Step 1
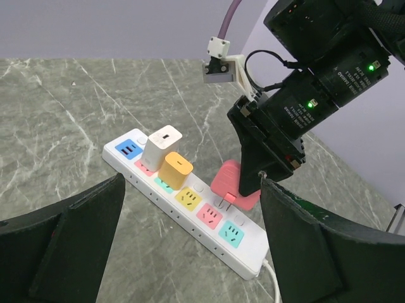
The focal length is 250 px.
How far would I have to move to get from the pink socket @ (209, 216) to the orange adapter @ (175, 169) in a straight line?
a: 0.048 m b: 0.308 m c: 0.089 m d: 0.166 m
c
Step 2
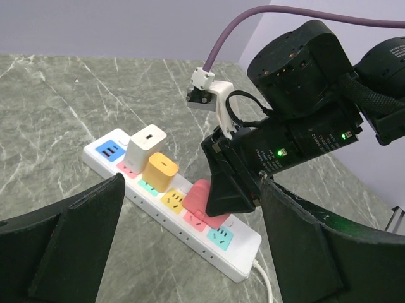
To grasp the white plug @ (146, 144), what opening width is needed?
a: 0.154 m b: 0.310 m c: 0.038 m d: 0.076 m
c
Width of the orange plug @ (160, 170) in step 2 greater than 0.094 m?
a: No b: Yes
a
